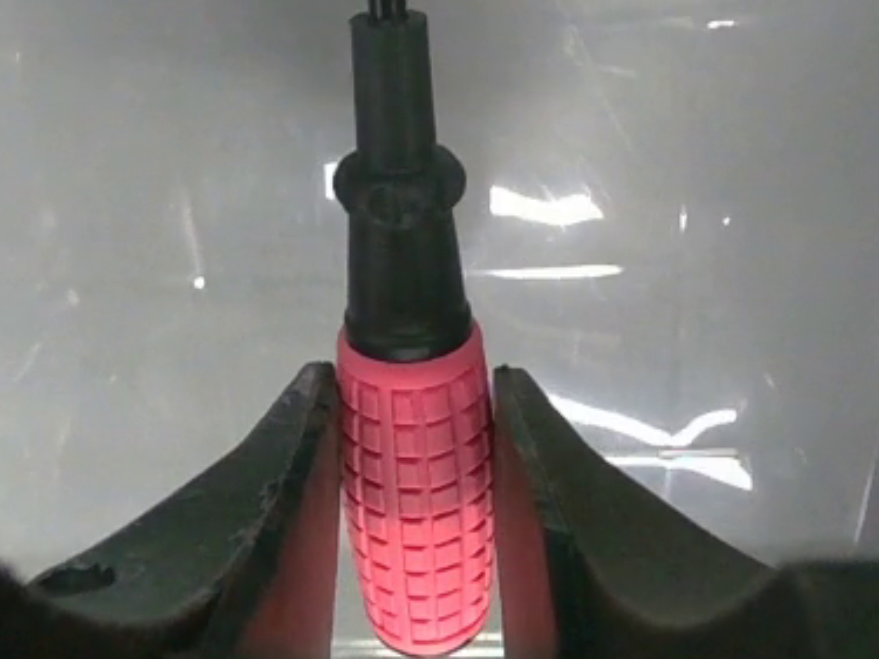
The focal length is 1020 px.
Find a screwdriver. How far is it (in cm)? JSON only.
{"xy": [416, 507], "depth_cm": 13.8}
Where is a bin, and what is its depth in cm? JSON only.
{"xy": [22, 167], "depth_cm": 20.4}
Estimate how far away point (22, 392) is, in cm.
23.2
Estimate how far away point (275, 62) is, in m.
0.192
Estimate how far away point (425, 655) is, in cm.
15.1
